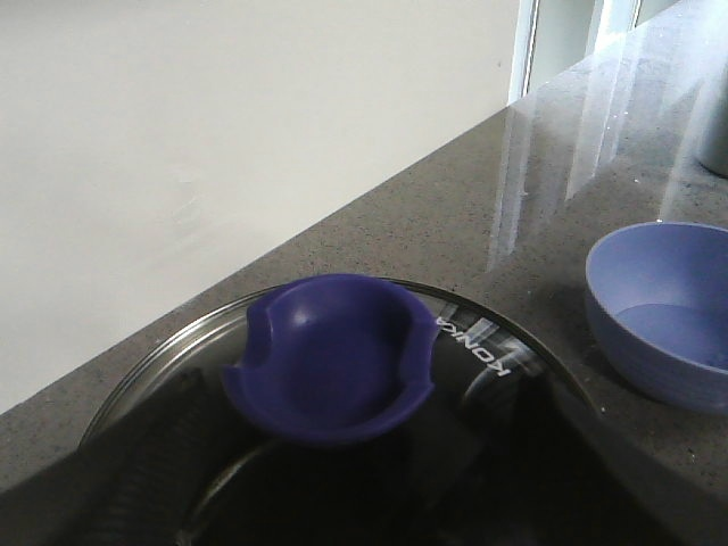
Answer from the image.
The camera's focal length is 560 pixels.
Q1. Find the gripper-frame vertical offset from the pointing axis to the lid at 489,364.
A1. down: 0.034 m

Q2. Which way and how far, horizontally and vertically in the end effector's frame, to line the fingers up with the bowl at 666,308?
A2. right: 0.225 m, then down: 0.114 m

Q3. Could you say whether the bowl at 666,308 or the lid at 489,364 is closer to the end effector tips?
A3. lid

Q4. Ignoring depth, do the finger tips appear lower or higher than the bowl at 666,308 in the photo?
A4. lower

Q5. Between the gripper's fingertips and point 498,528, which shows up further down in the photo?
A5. point 498,528

